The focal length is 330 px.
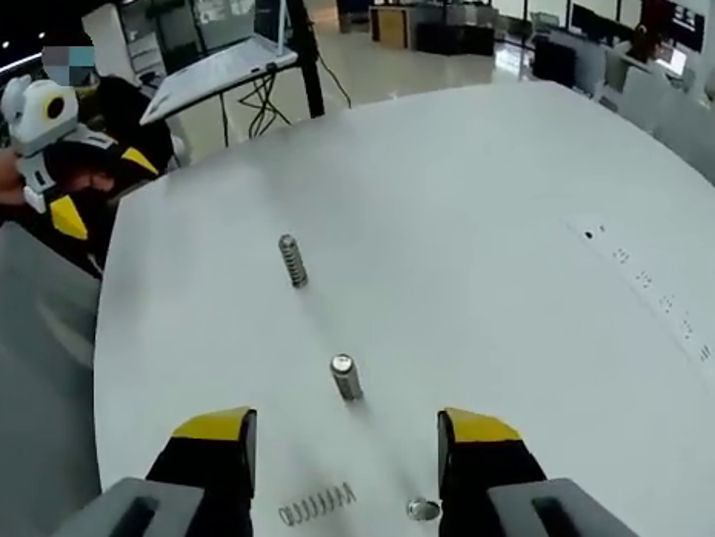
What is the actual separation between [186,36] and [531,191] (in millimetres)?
6158

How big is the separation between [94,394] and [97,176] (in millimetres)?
231

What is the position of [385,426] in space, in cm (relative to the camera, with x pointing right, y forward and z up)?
(2.1, 21.8, -11.5)

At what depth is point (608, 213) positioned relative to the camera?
13.84 inches

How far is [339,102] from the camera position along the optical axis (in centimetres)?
256.3

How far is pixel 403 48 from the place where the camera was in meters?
3.986

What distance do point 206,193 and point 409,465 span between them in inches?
17.64

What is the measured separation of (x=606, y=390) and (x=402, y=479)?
19.0cm

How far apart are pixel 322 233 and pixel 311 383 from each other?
0.175 metres

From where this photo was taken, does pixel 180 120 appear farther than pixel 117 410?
Yes

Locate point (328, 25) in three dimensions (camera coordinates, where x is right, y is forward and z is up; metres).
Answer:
(-0.472, 4.728, 4.438)

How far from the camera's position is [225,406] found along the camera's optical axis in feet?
0.767

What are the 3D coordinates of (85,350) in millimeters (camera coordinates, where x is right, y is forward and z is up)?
(-329, 284, -99)

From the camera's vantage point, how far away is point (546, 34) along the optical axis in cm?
300.8

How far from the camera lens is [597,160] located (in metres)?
0.444

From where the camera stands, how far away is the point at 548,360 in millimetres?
236

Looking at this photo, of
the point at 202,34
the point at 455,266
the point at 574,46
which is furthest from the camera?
the point at 202,34

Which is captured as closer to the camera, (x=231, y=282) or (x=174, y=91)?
(x=231, y=282)

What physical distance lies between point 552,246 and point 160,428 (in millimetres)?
433

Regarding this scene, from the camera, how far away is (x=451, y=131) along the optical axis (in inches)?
20.17

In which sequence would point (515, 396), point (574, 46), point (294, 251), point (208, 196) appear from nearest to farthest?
1. point (515, 396)
2. point (294, 251)
3. point (208, 196)
4. point (574, 46)

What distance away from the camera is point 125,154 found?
0.247 m

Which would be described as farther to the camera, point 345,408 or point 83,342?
point 83,342
